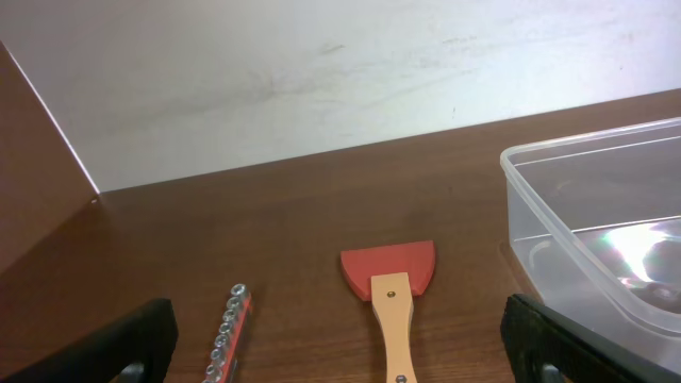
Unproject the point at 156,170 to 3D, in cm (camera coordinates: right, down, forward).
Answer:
(-35.8, -4.2, 66.6)

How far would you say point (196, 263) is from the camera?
41.8 cm

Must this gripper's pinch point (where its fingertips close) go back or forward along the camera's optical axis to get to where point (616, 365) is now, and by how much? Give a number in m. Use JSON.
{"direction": "back", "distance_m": 0.037}

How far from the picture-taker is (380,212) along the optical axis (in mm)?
436

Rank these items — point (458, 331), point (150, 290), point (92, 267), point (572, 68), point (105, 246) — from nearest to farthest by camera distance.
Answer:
point (458, 331), point (150, 290), point (92, 267), point (105, 246), point (572, 68)

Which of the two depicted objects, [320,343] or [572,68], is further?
[572,68]

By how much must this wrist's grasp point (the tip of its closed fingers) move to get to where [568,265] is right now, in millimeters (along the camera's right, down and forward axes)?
(145, 12, 121)

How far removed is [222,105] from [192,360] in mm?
433

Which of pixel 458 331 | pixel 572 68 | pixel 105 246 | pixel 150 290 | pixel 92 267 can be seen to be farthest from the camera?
pixel 572 68

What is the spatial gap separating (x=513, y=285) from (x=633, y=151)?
152 millimetres

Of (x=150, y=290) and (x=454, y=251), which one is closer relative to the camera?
(x=454, y=251)

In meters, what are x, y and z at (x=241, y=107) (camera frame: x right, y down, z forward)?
(-0.176, -0.148, 0.603)

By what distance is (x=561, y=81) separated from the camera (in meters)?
0.565

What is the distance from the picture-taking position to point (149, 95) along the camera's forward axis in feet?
1.960

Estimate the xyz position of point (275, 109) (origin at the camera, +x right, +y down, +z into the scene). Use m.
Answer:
(-0.116, -0.146, 0.602)

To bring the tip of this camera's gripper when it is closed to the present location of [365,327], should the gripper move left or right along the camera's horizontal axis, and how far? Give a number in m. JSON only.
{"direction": "right", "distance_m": 0.021}

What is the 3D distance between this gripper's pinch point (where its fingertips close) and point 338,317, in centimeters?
22.5

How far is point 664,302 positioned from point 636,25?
0.475 metres

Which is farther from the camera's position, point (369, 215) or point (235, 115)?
point (235, 115)

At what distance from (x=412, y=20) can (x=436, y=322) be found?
447 mm

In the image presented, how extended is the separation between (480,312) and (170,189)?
55.8 cm

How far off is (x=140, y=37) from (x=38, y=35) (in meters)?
0.170

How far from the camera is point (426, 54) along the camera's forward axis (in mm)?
552

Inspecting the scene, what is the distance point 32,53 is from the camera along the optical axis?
1.880ft

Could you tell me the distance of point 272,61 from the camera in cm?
56.5

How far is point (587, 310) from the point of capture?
0.207 meters

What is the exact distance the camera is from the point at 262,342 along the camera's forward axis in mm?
300
